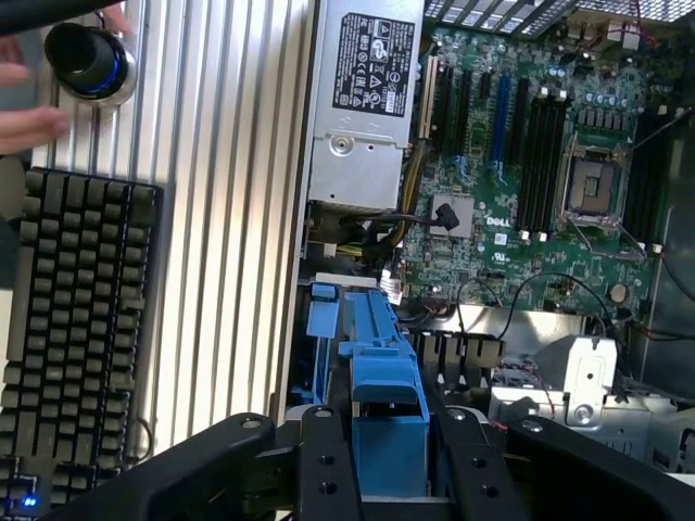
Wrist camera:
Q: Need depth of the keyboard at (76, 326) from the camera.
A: 17 inches
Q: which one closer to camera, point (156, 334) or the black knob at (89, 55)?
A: The black knob at (89, 55)
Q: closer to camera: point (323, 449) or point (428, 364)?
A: Point (323, 449)
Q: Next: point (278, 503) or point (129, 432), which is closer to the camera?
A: Point (278, 503)
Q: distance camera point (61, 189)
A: 16 inches
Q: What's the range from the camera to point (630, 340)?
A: 20 inches
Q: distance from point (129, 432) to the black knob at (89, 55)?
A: 15 inches
